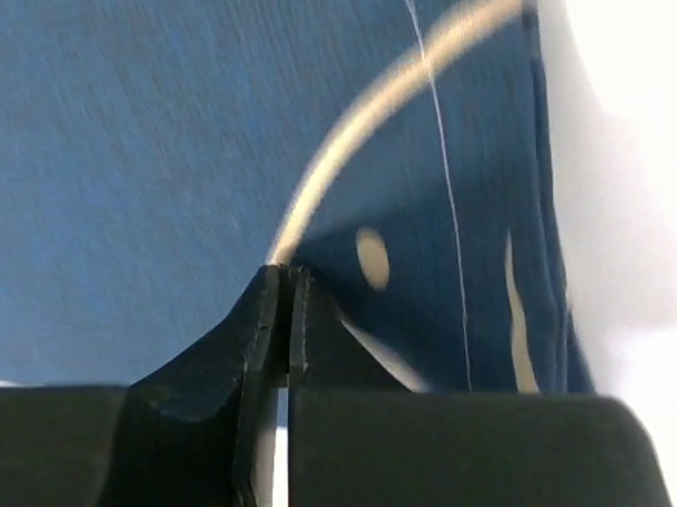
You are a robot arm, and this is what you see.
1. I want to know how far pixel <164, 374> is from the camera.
~3.3 inches
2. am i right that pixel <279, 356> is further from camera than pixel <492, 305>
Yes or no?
no
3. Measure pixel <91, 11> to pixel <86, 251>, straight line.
~3.1 inches
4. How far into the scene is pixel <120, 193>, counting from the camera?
~6.3 inches
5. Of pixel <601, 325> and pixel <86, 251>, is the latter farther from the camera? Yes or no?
yes
